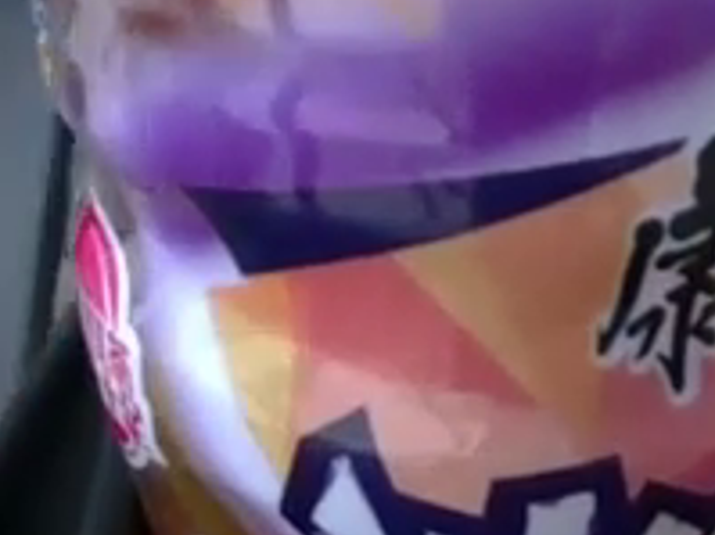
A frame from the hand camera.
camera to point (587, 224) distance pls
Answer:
2.4 inches
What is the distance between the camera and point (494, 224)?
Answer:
2.4 inches
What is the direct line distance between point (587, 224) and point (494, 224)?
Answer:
0.2 inches
